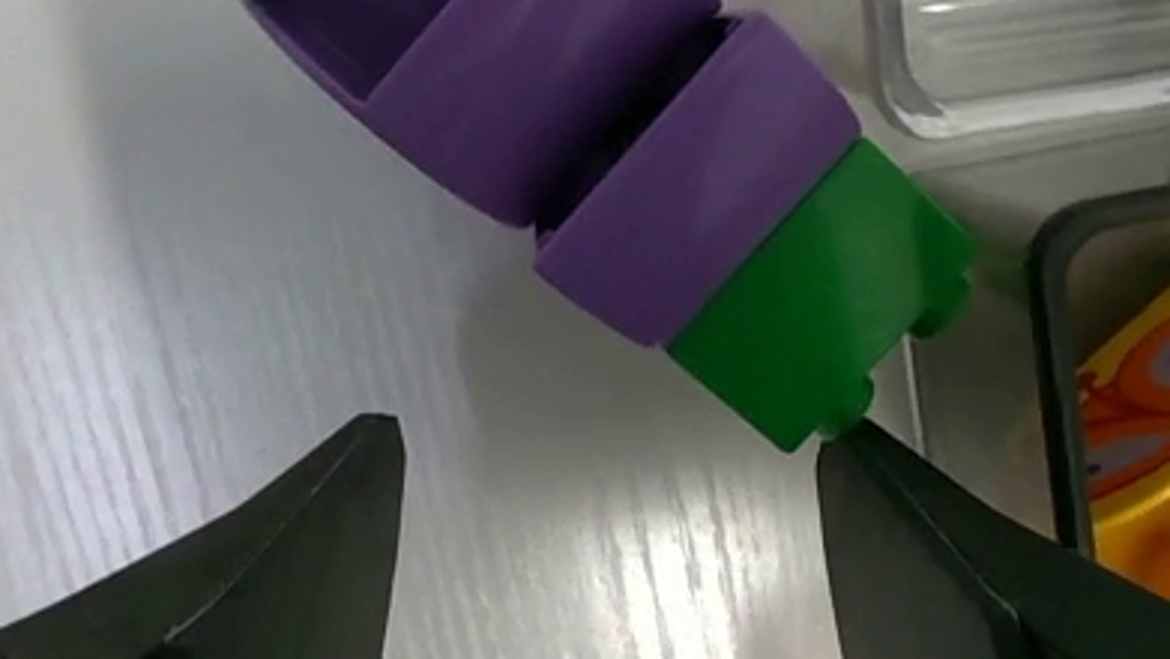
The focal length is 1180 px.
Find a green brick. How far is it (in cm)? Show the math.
Pixel: (863, 268)
Edges: (737, 412), (928, 202)
Apparent span = sqrt((928 - 737)^2 + (412 - 202)^2) = 284 px
True span ≈ 3.0 cm
Distance = focal length * true span / apparent span = 1180 * 3.0 / 284 = 12.5 cm
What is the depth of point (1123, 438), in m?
0.148
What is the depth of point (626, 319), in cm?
11.6
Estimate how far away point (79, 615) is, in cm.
8.6
